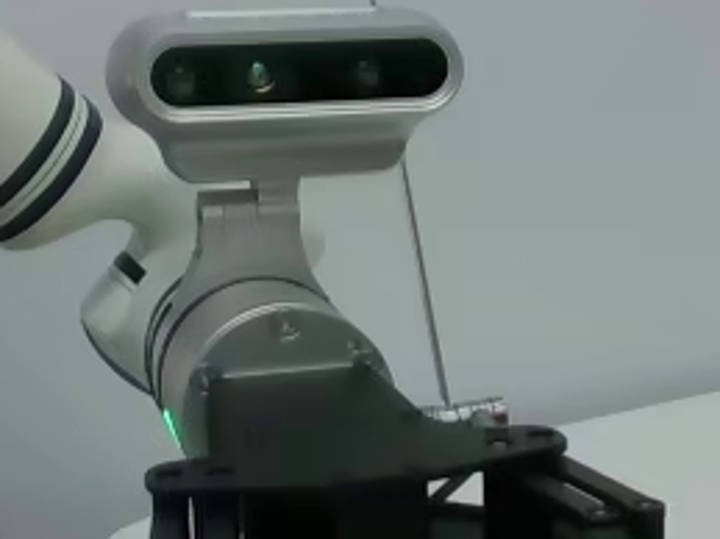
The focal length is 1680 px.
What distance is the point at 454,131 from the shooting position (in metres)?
0.89

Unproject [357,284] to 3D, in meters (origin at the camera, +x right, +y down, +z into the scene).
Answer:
(-0.001, 0.008, 0.895)

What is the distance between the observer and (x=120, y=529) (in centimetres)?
90.7

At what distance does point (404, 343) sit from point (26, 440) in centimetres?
20.6

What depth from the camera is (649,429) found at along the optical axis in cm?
86.2

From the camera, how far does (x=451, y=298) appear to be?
901mm

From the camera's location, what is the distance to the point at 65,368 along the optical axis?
34.99 inches

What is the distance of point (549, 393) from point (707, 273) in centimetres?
10.8

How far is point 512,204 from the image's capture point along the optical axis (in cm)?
89.5

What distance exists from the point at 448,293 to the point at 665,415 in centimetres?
13.1

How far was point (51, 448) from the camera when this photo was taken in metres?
0.90

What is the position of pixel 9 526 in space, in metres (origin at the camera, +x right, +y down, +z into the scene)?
(-0.186, 0.137, 0.900)

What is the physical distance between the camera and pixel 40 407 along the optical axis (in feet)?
2.92

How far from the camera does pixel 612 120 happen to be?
0.89 m

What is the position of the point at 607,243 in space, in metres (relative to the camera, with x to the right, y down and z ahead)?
(0.133, -0.014, 0.904)
